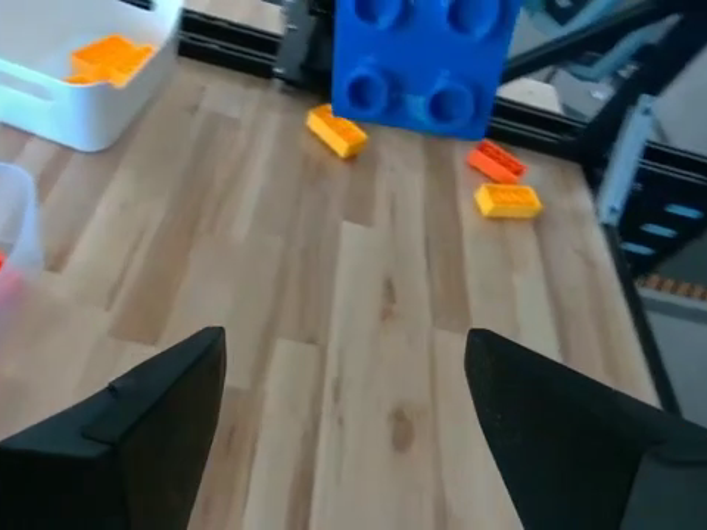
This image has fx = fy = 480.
Query: Calculate the distance from the spot at pixel (50, 276) to the spot at pixel (296, 339).
(a) 7.6 cm (b) 19.9 cm (c) 12.3 cm
Result: b
Query: What's farther from the viewpoint: the spot at pixel (215, 440) or the spot at pixel (148, 150)?
(a) the spot at pixel (148, 150) (b) the spot at pixel (215, 440)
Result: a
Query: Could you estimate how far the spot at pixel (442, 370) is from the camera?
(a) 12.6 cm (b) 22.7 cm (c) 40.8 cm
Result: c
Query: Could you check if the spot at pixel (50, 276) is closer to the camera than 90 cm?
(a) Yes (b) No
Result: a
